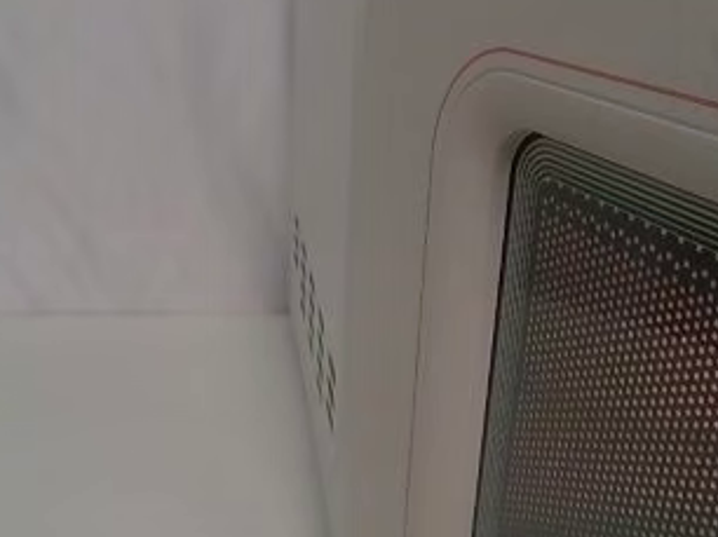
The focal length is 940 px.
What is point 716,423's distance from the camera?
15.3cm

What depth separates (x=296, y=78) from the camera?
1.625ft

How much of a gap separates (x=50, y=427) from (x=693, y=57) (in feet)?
1.26

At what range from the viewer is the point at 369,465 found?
26.0 centimetres

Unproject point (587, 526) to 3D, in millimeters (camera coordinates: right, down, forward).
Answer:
(46, 53, 189)

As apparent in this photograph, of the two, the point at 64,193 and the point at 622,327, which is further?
the point at 64,193

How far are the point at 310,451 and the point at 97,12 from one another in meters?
0.26

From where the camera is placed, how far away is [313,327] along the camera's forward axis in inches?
16.44

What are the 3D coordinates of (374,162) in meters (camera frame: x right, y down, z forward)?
(0.004, -0.026, 0.231)

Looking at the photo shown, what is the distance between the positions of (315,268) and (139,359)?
0.16 meters

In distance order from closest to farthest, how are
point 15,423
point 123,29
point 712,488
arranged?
1. point 712,488
2. point 15,423
3. point 123,29

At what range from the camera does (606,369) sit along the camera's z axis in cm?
17.7

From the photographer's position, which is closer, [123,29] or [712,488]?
[712,488]

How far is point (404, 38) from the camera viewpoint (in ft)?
0.70

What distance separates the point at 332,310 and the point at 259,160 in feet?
0.72

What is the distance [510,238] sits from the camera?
0.20 meters

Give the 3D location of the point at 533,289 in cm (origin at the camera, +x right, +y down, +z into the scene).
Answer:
(3.6, 0.4, 19.6)

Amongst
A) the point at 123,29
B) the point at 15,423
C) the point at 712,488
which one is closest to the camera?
the point at 712,488

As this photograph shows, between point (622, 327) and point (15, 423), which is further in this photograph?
point (15, 423)

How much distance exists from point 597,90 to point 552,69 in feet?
0.04

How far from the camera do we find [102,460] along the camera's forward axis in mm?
423

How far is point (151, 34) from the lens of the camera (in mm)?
505
